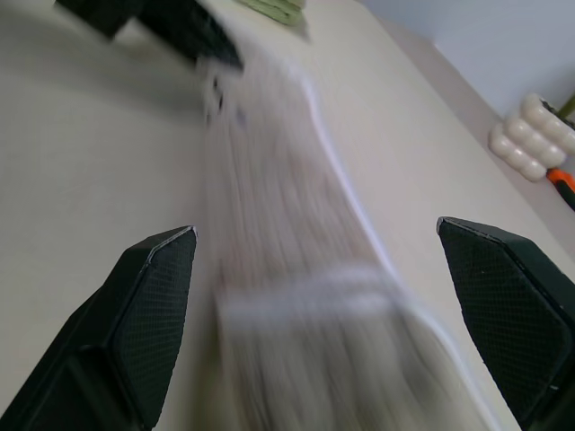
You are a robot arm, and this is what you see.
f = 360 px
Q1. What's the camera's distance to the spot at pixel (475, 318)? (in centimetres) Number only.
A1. 8.5

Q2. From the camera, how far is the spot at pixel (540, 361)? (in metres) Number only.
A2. 0.063

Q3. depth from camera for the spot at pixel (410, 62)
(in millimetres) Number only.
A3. 599

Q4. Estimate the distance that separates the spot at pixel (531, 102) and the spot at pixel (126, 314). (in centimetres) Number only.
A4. 54.5

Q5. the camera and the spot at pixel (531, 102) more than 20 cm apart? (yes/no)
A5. yes

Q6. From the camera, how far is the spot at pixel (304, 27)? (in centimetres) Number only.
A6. 44.5

